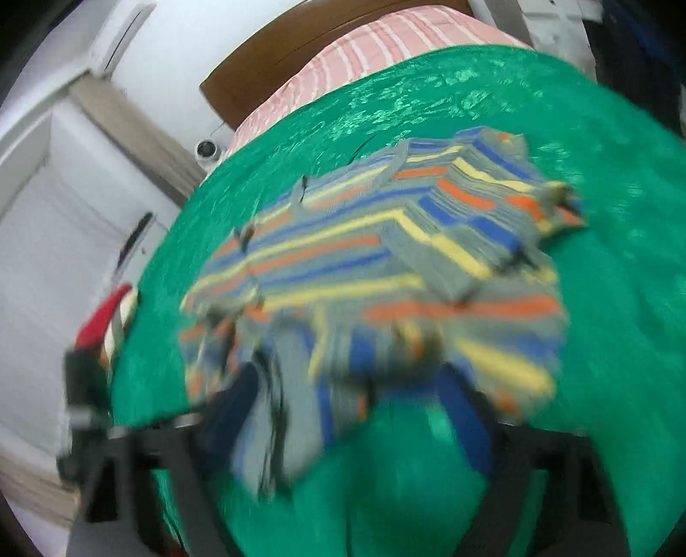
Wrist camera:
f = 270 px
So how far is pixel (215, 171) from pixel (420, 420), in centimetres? About 134.4 cm, straight-line.
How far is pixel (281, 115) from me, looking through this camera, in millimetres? Looks like 1110 mm.
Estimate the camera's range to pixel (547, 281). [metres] The depth is 0.126 m.
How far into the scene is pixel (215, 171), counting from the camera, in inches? Somewhere near 44.2 in.
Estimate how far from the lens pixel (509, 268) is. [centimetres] 14.4 cm or so.
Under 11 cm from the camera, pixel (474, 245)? No
